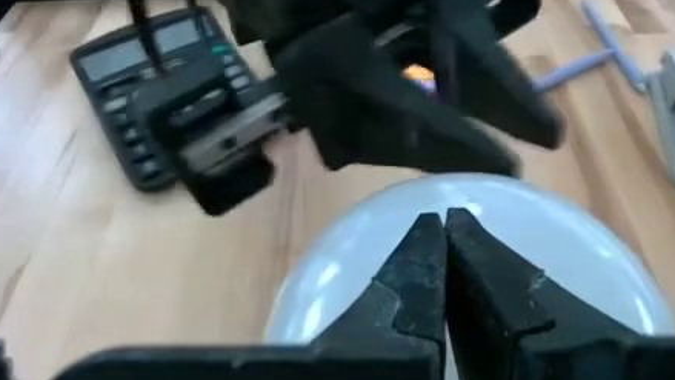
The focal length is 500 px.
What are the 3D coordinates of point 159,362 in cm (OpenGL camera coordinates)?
(-1.2, -1.2, -3.7)

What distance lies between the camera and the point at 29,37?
1.308 feet

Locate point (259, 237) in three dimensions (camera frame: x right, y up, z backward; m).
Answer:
(-0.042, -0.026, -0.287)

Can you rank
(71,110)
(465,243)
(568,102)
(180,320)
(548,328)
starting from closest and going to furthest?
(548,328) < (465,243) < (180,320) < (568,102) < (71,110)

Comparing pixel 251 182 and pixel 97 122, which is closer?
pixel 251 182

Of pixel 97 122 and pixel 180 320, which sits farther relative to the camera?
pixel 97 122

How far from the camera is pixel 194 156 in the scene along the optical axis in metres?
0.173

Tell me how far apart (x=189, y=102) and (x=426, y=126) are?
79 millimetres

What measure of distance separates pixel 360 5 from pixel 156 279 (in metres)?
0.192

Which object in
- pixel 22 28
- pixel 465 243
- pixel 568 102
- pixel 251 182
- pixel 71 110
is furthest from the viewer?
pixel 22 28

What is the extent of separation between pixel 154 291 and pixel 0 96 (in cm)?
20.0

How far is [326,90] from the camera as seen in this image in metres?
0.159

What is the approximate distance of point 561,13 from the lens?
1.199ft

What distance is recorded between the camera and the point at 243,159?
0.187 m

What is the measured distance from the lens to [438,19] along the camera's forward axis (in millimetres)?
150

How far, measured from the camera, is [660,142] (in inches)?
11.51

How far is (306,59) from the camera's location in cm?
15.5

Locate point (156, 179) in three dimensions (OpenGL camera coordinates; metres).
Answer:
(-0.106, 0.007, -0.310)

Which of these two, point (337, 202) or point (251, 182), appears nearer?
point (251, 182)

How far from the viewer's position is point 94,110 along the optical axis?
340 millimetres

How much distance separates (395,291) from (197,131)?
0.120m

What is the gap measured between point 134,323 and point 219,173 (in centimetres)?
12.7

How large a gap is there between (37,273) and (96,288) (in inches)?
1.41
